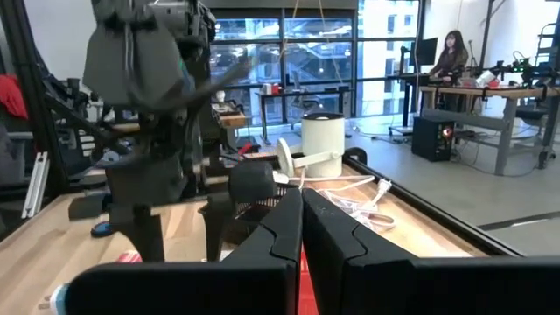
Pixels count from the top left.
- more distant of the spot at 367,142 / the spot at 272,228: the spot at 367,142
- the spot at 318,211 depth from viewpoint: 0.08 meters
- distance the spot at 443,250 to the spot at 457,140: 3.48 meters
- farther target (the spot at 443,250, the spot at 509,185): the spot at 509,185
- depth at the spot at 502,73: 3.03 meters
- measured distance the spot at 318,211 to the spot at 509,185: 3.26 meters
- the spot at 457,140 z distance from camera: 3.32 meters
